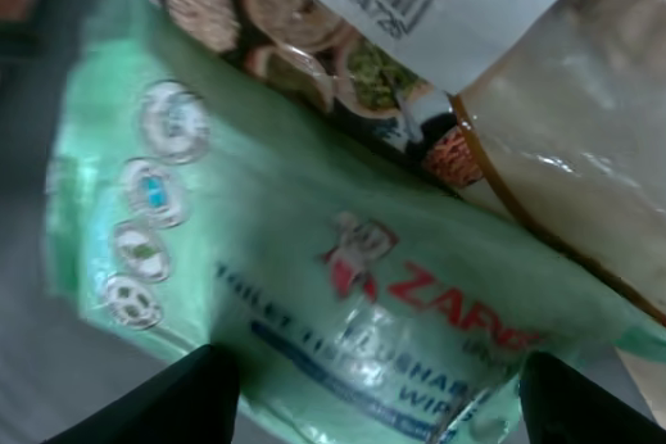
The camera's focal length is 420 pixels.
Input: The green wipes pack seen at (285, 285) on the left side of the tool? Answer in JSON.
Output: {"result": true}
